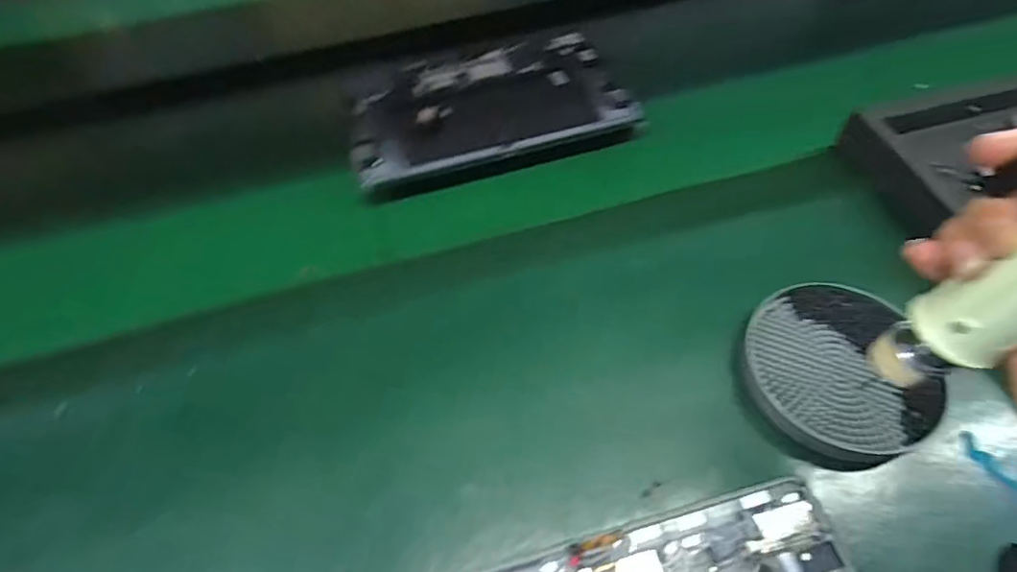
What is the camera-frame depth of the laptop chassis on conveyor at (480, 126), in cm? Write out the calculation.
Edge pixels: (350, 162), (629, 92)
Real span parallel to the image plane: about 26.9 cm
Apparent span = sqrt((629 - 350)^2 + (162 - 92)^2) = 288 px
Focal length: about 540 px
Depth = focal length * real span / apparent span = 540 * 26.9 / 288 = 50.4 cm
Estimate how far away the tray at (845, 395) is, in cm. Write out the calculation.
Edge pixels: (740, 375), (945, 375)
Real span parallel to the image plane: about 12.9 cm
Apparent span = 945 - 740 = 205 px
Depth = focal length * real span / apparent span = 540 * 12.9 / 205 = 34.0 cm
